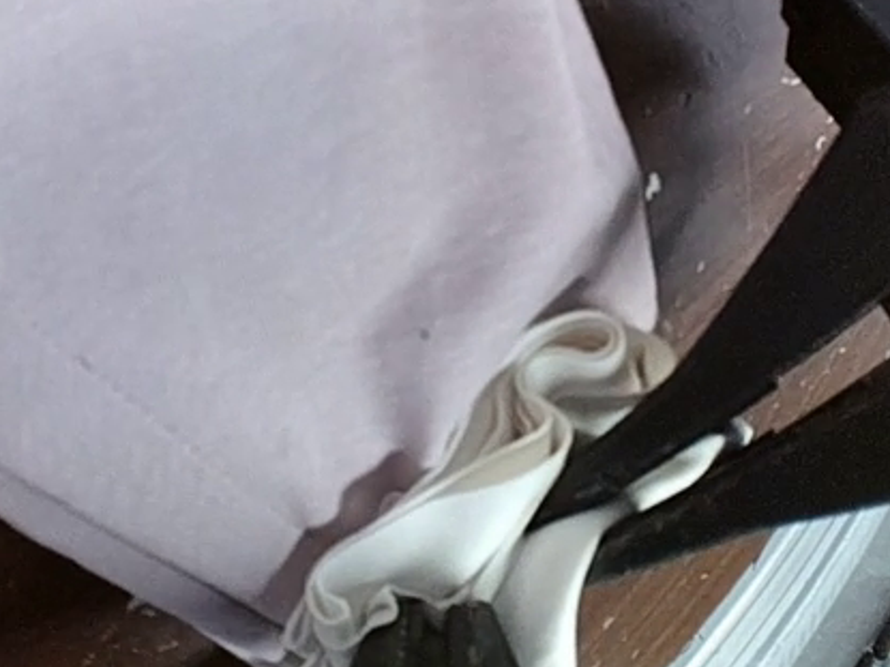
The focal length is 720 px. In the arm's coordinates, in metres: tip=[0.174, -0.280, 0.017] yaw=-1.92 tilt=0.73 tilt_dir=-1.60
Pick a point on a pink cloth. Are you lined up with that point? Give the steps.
Pink cloth: at (174, 134)
Spot straight below the gripper: (436, 629)
Gap right in the image ≈ -0.026 m
Gap up in the image ≈ 0.069 m
Image right, in the arm's axes = (cos(yaw), sin(yaw)) = (cos(-1.92), sin(-1.92)) = (-0.342, -0.940)
Image up, in the arm's axes = (-sin(yaw), cos(yaw)) = (0.940, -0.342)
Move = gap right · image right + gap up · image up = -0.026 · (-0.342, -0.940) + 0.069 · (0.940, -0.342) = (0.074, 0.001) m
Goal = tip + move = (0.174, -0.280) + (0.074, 0.001) = (0.248, -0.279) m
Distance to move = √(0.074² + 0.001²) = 0.074 m
Lined up (within 0.02 m)? 0.074 ≥ 0.02, so no
